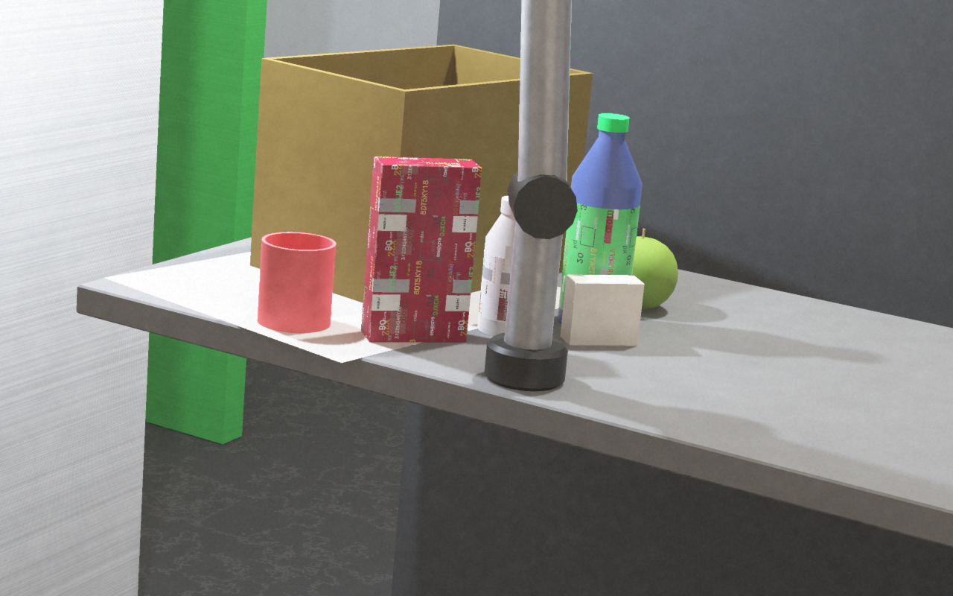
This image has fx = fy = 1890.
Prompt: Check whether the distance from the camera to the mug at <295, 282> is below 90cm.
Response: no

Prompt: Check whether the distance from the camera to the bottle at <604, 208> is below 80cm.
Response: no

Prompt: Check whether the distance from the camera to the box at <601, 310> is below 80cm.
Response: no

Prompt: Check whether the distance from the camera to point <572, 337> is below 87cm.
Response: no

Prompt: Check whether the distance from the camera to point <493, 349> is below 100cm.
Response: no

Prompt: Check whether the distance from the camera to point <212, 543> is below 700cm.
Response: yes

